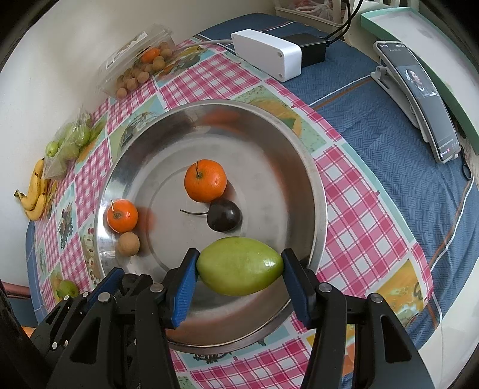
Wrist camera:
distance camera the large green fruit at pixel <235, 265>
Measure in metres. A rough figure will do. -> about 0.10m
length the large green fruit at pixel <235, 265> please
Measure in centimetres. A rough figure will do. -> about 5cm
